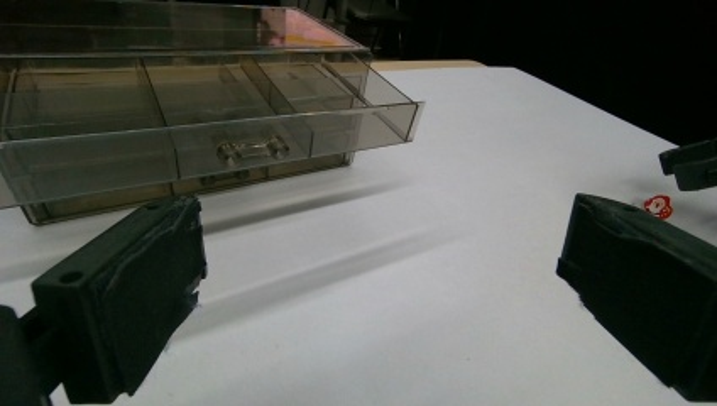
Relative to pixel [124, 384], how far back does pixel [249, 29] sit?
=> 0.245 metres
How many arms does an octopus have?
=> An octopus has eight arms.
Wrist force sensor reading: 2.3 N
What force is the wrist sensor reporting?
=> 2.3 N
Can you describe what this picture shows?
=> Between two dark gripper fingers, a clear plastic drawer unit with a drawer pulled out sits on a white surface, with a small red and white item off to the right.
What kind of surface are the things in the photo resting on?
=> A white tabletop
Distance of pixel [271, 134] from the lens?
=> 0.191 metres
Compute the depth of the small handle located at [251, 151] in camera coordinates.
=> 0.188 metres
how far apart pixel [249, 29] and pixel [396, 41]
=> 1.520 metres
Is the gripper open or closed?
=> Open
